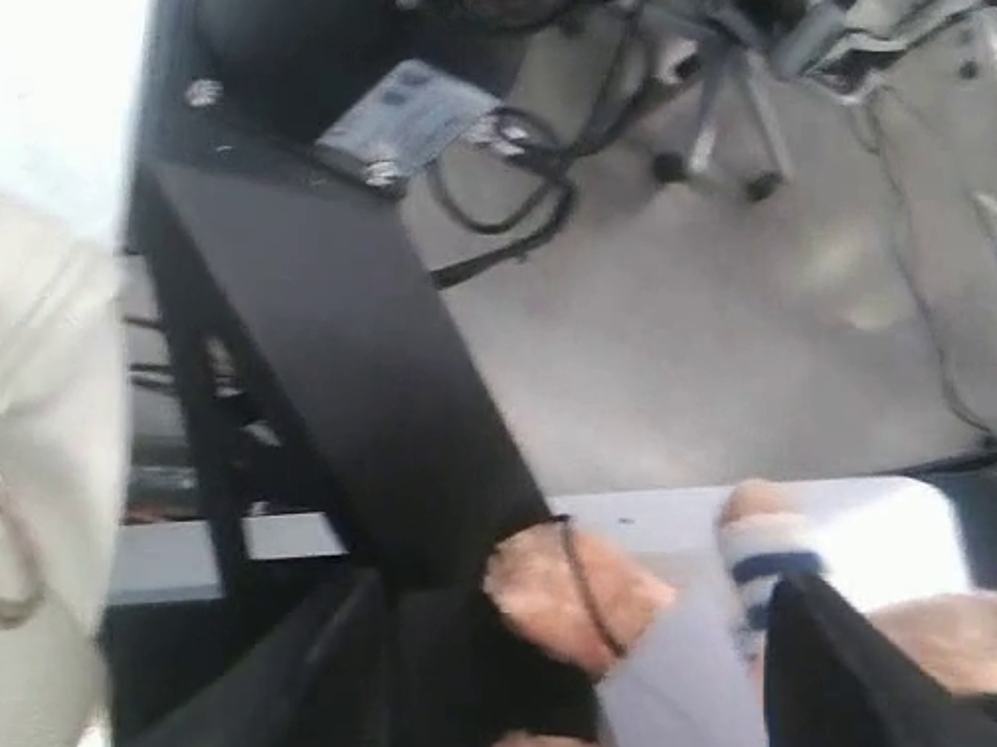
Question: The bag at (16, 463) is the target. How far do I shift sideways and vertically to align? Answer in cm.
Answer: left: 9.2 cm and up: 0.2 cm

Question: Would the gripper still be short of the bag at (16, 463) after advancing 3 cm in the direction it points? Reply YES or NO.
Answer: YES

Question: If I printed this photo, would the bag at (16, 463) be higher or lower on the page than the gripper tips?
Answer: higher

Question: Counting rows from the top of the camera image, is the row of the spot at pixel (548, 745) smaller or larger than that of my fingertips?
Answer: larger

